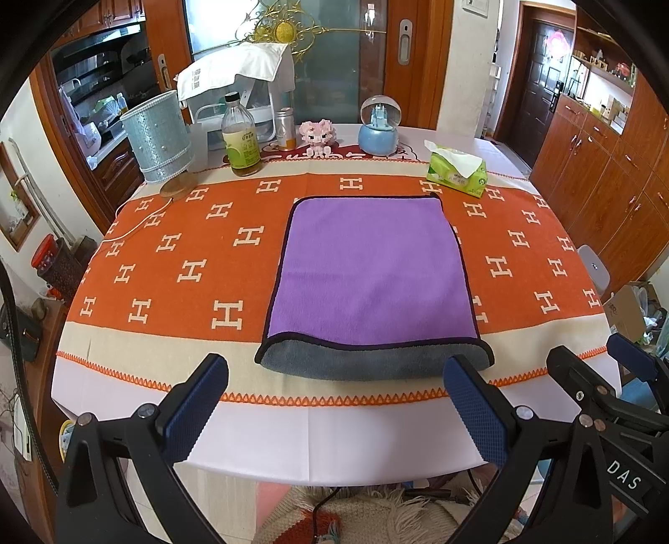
**Is the separation between point [149, 342] and the camera under 0.13 metres? Answer yes or no.**
No

**Tell me the distance from the camera to point [128, 195].**
1.206 metres

**Could you estimate how far point [207, 205] is from the camera?**
0.482 metres

**Depth-wise, which is further back, point [259, 380] or point [483, 141]?**
Point [483, 141]

**What's the distance from my viewpoint to point [272, 356]?**
0.278 metres

**What is the distance between the camera and point [140, 271]?**
0.387 metres

**distance from point [140, 271] to point [207, 205]?**
0.196 metres

